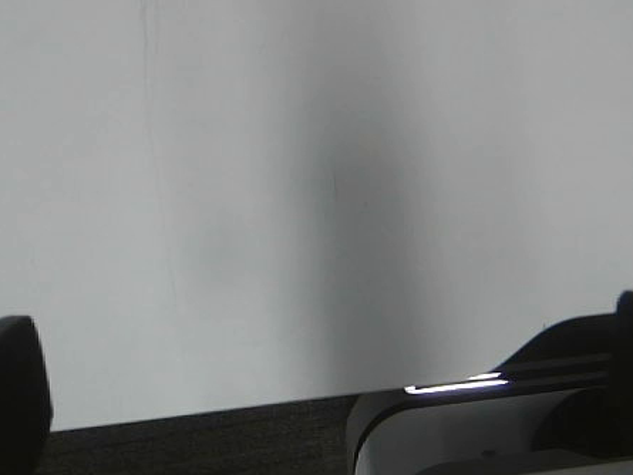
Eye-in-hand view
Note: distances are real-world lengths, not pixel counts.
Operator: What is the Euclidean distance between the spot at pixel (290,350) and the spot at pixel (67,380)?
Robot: Approx. 10.3 centimeters
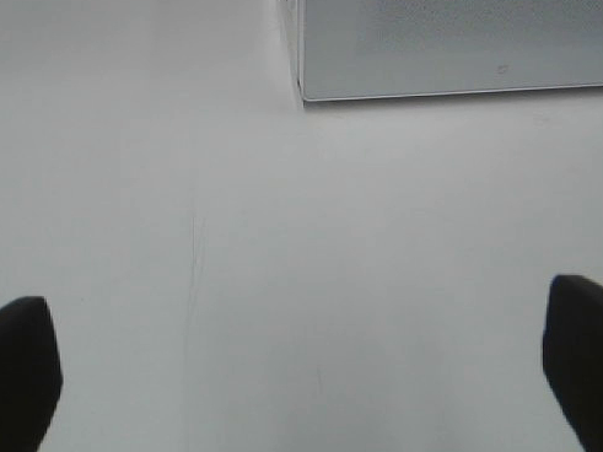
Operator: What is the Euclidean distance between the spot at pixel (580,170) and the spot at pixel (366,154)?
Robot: Approx. 17.5 centimeters
